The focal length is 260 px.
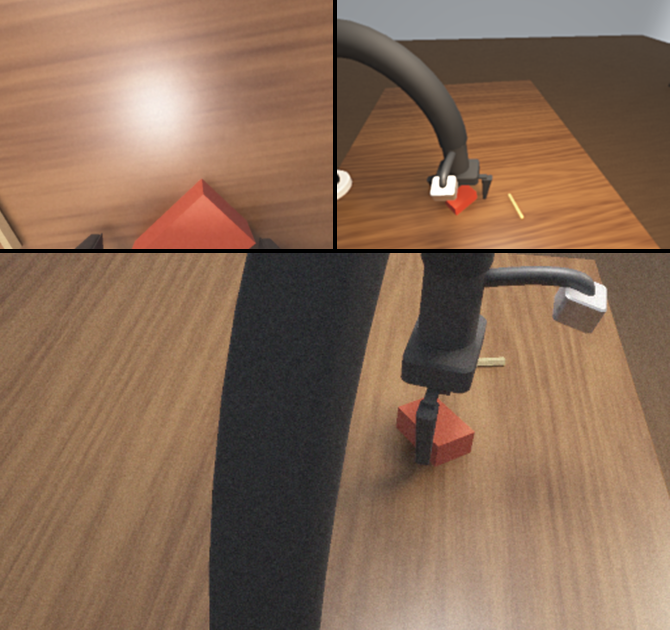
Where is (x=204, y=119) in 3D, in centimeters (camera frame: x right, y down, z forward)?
(2.2, -0.2, 14.5)

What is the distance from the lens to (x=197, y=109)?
0.145 metres

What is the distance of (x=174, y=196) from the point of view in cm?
15.3

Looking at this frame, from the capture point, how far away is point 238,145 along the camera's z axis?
145 mm

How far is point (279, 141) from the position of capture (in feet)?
0.466

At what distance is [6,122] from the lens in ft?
0.517

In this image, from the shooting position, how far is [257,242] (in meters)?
0.152

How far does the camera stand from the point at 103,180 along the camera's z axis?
15.6 centimetres

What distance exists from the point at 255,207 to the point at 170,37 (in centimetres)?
10.9

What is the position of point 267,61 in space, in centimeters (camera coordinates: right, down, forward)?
(5.4, -3.3, 13.7)

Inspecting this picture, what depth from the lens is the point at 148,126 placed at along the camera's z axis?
0.488ft

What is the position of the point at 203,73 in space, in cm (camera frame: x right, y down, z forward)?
(2.0, -2.7, 14.2)

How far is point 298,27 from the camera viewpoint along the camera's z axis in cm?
13.3
